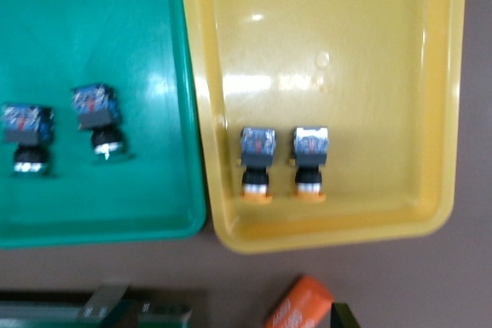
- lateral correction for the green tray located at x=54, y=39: left
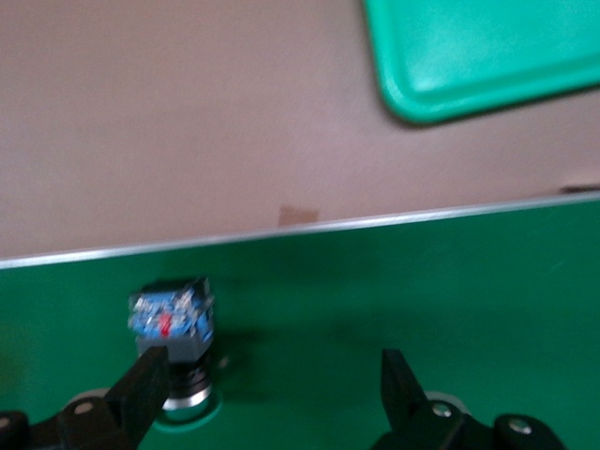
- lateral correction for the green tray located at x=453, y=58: right
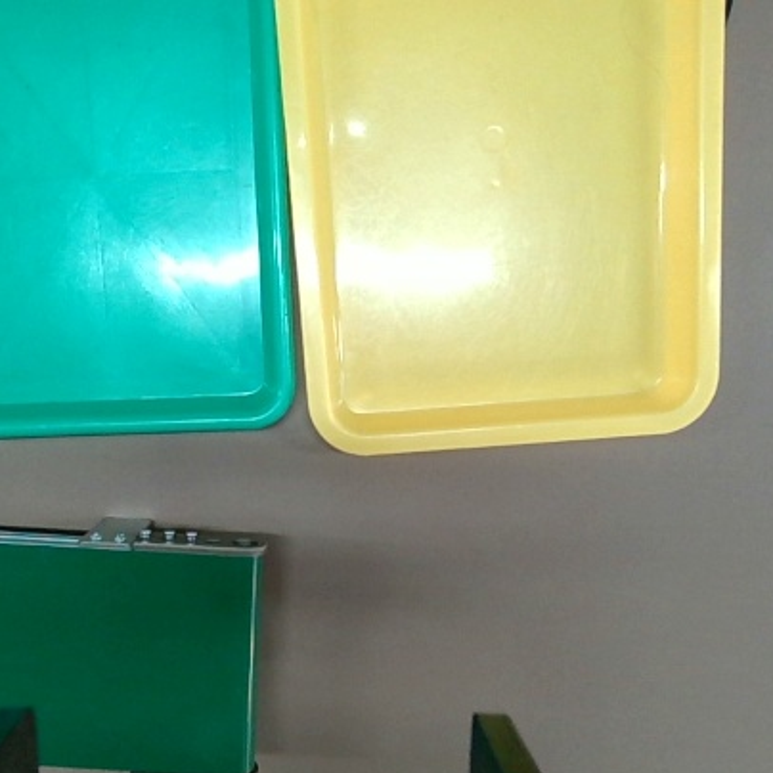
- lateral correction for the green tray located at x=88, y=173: left
